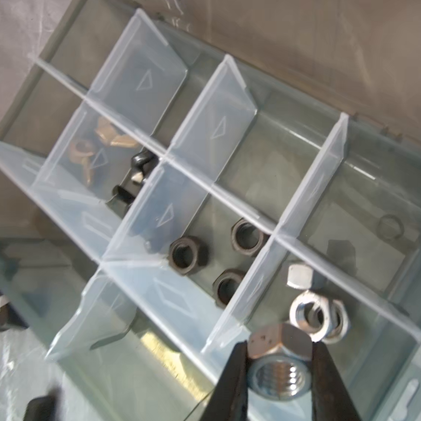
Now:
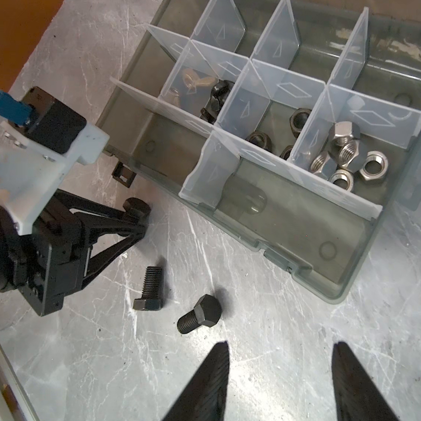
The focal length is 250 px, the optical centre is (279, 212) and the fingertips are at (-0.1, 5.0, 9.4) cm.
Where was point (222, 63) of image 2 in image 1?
[138, 138]
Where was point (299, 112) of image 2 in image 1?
[244, 223]
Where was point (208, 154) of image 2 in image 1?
[92, 300]
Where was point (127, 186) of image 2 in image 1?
out of view
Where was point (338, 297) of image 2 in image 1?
out of view
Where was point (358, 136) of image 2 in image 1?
[323, 287]
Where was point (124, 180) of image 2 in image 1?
out of view
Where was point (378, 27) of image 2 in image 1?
[363, 135]
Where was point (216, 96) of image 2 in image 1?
[138, 168]
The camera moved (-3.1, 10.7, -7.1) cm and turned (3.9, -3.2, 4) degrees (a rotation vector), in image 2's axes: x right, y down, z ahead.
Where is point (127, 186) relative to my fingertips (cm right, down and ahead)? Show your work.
In image 1: out of view, so can't triangulate
Depth by eye ≈ 25.6 cm
Right of the camera ≈ -15.6 cm
Down from the camera ≈ -2.5 cm
Offset = (right, down, depth) - fingertips = (-15.6, -2.5, 25.6) - (-0.1, 5.0, 9.4) = (-15.5, -7.5, 16.2) cm
Is that point where the fingertips would close? no
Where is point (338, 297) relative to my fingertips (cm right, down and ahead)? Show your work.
In image 1: out of view, so can't triangulate
Depth by eye ≈ 16.6 cm
Right of the camera ≈ 3.9 cm
Down from the camera ≈ 5.3 cm
Offset = (right, down, depth) - fingertips = (3.9, 5.3, 16.6) - (-0.1, 5.0, 9.4) = (4.0, 0.3, 7.2) cm
Is that point where the fingertips would close? no
